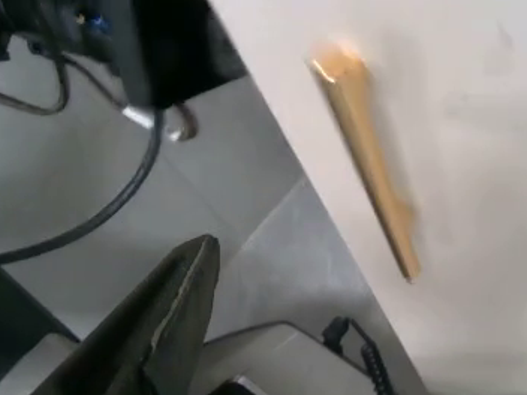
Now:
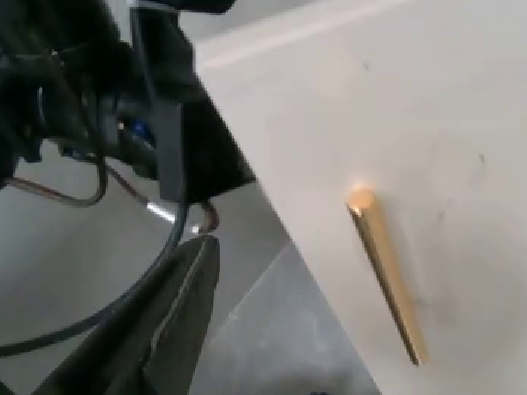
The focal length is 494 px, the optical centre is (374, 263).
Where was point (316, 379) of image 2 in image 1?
[339, 304]
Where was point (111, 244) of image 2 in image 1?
[127, 156]
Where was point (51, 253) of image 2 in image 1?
[64, 164]
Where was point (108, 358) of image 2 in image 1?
on the gripper
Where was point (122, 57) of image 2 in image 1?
out of view
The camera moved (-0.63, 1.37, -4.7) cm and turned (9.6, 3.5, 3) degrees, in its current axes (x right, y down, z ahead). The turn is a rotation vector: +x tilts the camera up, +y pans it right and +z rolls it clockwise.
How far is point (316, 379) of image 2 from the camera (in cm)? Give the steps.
Same point in image 1: (339, 304)
Lens distortion: small
With the camera's turn undone = (339, 304) rotated by (-9.6, -3.5, -3) degrees = (311, 393)
Disparity in y = 393 - 379 = 14 px
Pixels from centre = 393 - 263 = 130 px
Depth = (focal length * move down - pixels from centre * move ahead) / disparity = (494 * 1.37 - 130 * (-4.7)) / 14 = (676.78 - (-611)) / 14 = 1287.78 / 14 = 92.0 cm
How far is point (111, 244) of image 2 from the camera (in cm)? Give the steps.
Same point in image 1: (127, 156)
Lens distortion: small
With the camera's turn undone = (127, 156) rotated by (-9.6, -3.5, -3) degrees = (90, 252)
Disparity in x = 90 - 111 = -21 px
Pixels from centre = 90 - 374 = -284 px
Depth = (focal length * move right - pixels from centre * move ahead) / disparity = (494 * (-0.63) - (-284) * (-4.7)) / (-21) = (-311.22 - 1334.8) / (-21) = -1646.02 / (-21) = 78.4 cm
